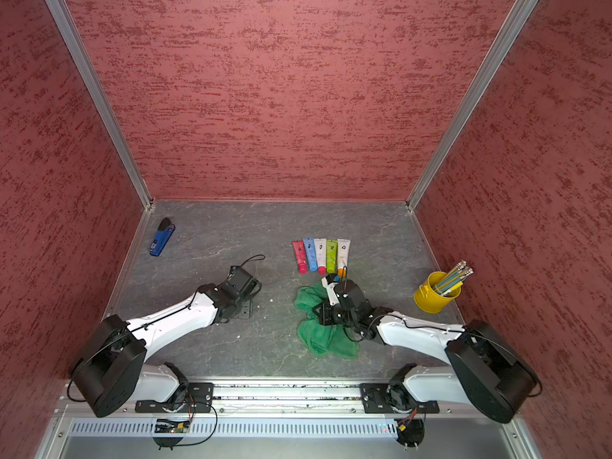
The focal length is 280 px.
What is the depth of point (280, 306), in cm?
92.7
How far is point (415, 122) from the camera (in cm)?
97.4
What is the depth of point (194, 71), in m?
0.843
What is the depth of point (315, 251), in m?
1.053
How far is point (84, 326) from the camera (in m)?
0.852
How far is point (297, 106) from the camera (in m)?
0.920
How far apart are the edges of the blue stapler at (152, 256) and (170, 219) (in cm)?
15.9
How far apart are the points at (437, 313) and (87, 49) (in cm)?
134.6
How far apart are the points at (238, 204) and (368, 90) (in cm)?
66.1
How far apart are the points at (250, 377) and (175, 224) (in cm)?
65.7
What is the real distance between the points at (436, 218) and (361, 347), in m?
0.616
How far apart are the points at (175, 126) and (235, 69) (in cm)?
30.2
